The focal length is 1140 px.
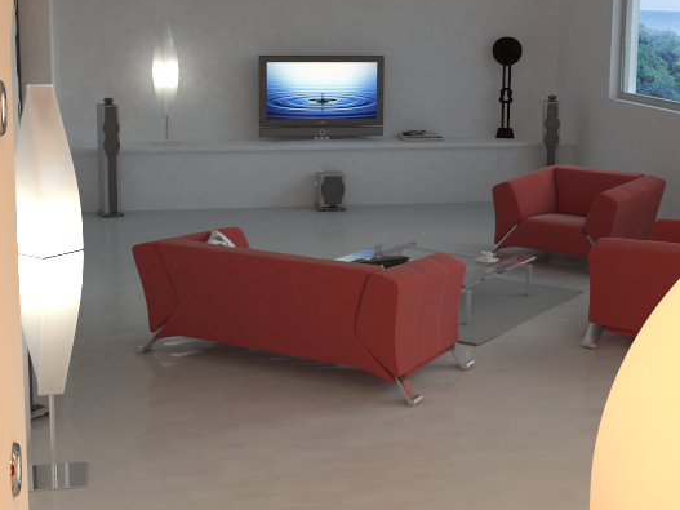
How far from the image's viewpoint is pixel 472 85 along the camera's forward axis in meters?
12.8

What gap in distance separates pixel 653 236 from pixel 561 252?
55.0 inches

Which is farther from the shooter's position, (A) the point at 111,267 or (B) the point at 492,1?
(B) the point at 492,1

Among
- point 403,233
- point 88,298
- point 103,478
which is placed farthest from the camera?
point 403,233

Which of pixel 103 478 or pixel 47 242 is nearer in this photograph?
pixel 47 242

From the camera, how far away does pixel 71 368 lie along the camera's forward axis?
6828mm

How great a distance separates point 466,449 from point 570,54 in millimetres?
7810

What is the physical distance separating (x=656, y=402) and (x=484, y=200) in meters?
10.0

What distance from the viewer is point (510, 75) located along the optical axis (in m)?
12.6

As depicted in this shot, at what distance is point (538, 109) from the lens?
13.0 m

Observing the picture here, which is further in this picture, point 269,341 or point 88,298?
point 88,298

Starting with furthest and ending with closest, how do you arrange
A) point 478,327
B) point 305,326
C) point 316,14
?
1. point 316,14
2. point 478,327
3. point 305,326

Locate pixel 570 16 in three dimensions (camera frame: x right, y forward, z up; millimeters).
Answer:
(2550, 12440, 2633)

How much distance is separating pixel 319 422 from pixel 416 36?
7419 millimetres

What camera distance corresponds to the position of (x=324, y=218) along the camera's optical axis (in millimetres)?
11454

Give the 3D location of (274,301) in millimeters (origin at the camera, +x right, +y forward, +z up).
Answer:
(-369, 6472, -259)

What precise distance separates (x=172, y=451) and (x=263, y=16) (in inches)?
295

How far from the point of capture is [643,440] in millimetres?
2535

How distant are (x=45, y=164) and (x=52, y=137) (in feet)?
0.40

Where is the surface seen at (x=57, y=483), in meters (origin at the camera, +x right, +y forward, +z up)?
(-1.26, 5.23, -1.02)

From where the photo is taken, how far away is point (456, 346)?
6888mm

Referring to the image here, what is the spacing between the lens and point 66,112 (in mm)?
12087

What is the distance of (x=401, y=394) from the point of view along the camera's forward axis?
21.0ft
